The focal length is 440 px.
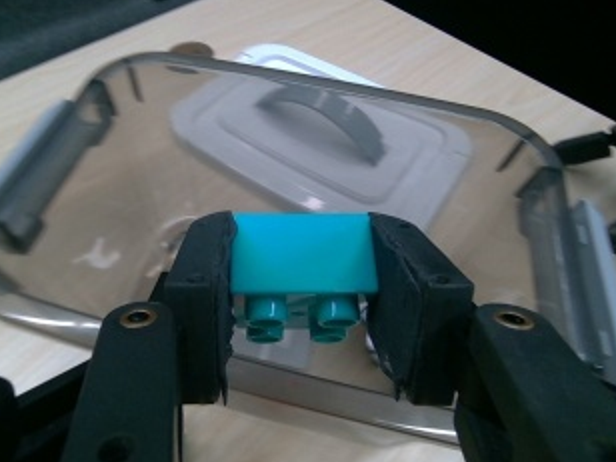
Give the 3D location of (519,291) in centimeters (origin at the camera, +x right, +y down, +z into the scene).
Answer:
(10.0, 2.9, 21.7)

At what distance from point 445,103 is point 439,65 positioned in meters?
0.274

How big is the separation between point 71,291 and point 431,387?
0.674 feet

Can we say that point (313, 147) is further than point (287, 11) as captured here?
No

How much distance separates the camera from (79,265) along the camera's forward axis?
0.748 feet

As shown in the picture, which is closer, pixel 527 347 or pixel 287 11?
pixel 527 347

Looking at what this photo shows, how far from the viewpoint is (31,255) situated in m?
0.185

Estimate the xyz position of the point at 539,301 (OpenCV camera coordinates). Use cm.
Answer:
(9.5, 2.9, 19.1)

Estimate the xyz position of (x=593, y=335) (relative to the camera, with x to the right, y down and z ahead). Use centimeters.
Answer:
(10.2, 3.7, 16.7)

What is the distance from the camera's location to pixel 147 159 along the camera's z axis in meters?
0.279

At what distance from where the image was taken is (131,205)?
0.903 feet

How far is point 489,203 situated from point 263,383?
0.568 feet

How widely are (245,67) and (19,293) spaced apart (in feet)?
0.519

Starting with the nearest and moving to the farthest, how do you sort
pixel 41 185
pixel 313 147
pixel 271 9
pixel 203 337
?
pixel 203 337
pixel 41 185
pixel 313 147
pixel 271 9

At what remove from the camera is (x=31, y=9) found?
1568 mm

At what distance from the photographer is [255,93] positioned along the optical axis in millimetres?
239

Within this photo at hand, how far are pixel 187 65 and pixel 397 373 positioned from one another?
0.672 feet

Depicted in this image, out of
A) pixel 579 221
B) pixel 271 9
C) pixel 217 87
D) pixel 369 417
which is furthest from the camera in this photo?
pixel 271 9

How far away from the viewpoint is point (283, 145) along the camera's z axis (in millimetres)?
366

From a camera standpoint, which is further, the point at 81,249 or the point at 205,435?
the point at 205,435

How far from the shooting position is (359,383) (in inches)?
10.72

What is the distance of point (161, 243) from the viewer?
0.314m

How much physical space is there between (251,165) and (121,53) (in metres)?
0.217
